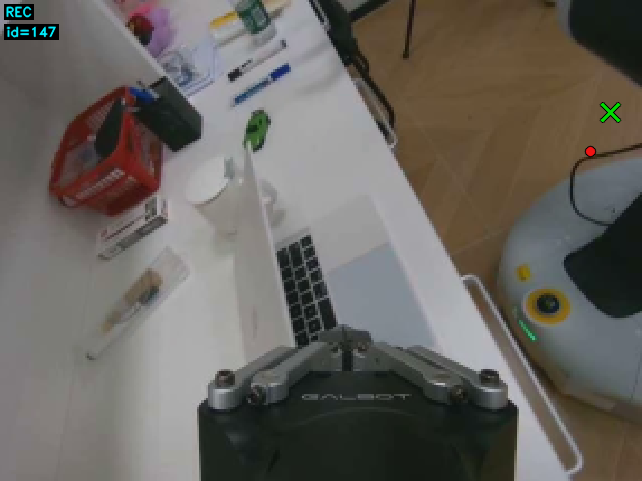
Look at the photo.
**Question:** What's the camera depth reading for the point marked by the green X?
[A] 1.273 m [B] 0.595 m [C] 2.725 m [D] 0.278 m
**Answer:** [A] 1.273 m

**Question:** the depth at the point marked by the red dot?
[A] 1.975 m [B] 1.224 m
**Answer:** [B] 1.224 m

